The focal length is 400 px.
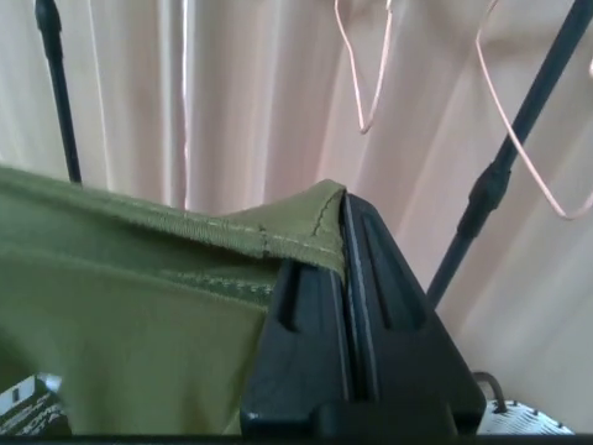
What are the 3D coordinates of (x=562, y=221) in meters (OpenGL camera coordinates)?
(0.452, 0.001, -0.676)

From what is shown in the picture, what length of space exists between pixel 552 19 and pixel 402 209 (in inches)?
14.44

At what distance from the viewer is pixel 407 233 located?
79.1cm

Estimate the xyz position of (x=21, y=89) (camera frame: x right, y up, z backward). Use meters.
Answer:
(-0.588, 0.285, -0.880)

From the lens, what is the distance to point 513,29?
53.3cm

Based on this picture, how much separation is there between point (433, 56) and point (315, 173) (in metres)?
0.30

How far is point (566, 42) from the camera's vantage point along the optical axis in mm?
350

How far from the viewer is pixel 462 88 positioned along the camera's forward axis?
0.60m

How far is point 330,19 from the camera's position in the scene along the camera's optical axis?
59.8 cm

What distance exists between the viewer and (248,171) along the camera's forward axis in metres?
0.82

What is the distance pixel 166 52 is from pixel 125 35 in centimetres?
7.7

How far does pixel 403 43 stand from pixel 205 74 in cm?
33.7

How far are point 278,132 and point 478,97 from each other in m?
0.33

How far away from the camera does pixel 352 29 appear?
0.60 metres

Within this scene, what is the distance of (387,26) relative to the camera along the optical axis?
576mm

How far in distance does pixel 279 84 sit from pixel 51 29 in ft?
1.33

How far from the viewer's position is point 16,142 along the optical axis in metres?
0.97

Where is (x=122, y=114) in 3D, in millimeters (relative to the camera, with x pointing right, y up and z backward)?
(-344, 215, -816)
